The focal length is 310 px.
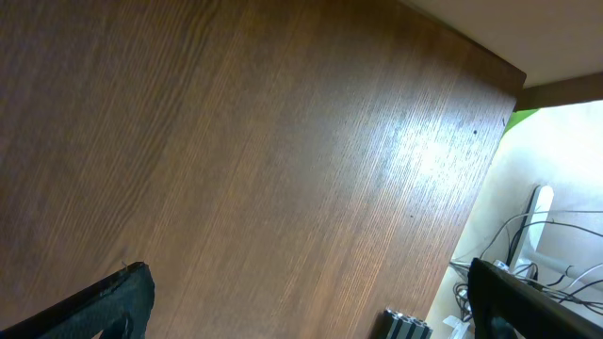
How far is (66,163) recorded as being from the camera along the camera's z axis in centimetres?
31.0

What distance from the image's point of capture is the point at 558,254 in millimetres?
1205

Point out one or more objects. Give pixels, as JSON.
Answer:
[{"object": "black aluminium rail", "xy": [406, 326]}]

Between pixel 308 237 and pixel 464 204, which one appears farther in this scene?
pixel 464 204

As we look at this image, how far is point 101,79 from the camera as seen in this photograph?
31.0cm

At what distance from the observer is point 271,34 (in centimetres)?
33.9

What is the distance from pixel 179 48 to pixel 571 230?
1.548m

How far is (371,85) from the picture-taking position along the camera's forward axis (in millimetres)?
366

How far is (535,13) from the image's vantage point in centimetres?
30.8

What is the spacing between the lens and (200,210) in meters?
0.340

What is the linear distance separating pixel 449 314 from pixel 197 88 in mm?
1284

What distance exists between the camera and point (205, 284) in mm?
348

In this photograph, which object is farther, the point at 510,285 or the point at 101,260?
the point at 101,260

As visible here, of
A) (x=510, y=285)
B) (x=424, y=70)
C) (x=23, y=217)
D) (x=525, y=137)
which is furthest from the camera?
(x=525, y=137)

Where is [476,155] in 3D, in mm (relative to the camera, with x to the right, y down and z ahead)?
(234, -16, 400)

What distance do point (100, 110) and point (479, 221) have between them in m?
1.248

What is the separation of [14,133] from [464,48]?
513 mm

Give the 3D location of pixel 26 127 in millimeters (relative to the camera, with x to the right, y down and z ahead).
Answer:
(-270, -41, 301)
